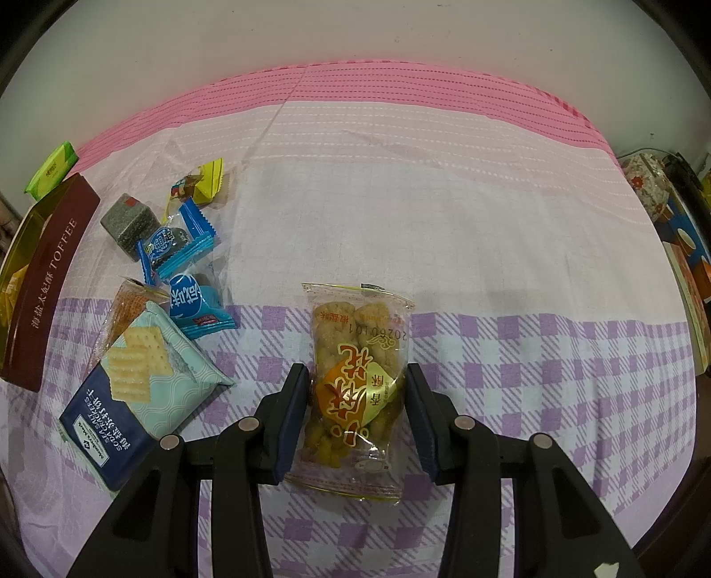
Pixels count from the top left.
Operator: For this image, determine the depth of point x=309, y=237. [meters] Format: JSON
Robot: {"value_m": 0.156}
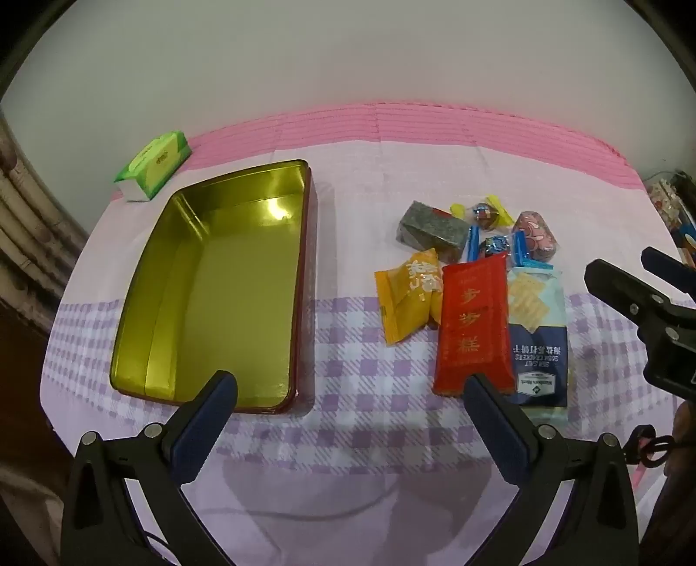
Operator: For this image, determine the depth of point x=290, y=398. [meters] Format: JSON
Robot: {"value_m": 0.140}
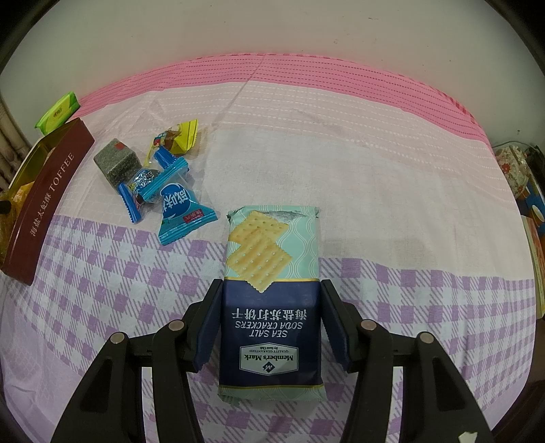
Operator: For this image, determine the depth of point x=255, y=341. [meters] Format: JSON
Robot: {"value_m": 0.094}
